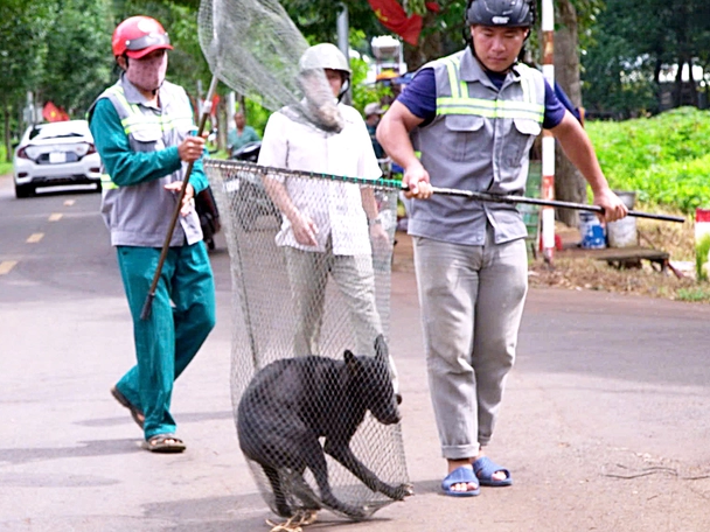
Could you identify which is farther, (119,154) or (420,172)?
(119,154)

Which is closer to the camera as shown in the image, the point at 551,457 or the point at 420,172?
the point at 420,172

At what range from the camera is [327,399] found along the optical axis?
16.5 feet

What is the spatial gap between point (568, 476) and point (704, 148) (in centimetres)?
2078

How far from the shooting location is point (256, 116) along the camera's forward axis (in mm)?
40284

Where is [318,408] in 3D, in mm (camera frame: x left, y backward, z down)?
(123, -5025, 478)

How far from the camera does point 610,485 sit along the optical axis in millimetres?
5665

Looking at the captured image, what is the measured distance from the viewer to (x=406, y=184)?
5.08m

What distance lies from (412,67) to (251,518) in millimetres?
14265

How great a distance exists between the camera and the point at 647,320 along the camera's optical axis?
1043cm

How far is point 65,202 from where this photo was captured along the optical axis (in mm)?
28394

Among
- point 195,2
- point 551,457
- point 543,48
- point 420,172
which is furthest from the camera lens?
point 195,2

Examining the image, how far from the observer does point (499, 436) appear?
6657 mm

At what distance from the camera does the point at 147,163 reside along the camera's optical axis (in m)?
6.15

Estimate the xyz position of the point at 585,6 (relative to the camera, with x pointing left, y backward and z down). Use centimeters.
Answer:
(-257, -1669, -289)

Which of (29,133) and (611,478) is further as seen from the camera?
(29,133)

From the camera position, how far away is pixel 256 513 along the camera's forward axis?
5415mm

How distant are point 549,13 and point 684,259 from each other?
3.07m

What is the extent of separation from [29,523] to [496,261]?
6.33 feet

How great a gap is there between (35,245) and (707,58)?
187ft

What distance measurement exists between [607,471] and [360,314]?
1.42m

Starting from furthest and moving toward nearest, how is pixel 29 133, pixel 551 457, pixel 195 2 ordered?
pixel 29 133 > pixel 195 2 > pixel 551 457

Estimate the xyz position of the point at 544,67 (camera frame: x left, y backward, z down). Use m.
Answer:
(-1.69, -13.33, -1.77)
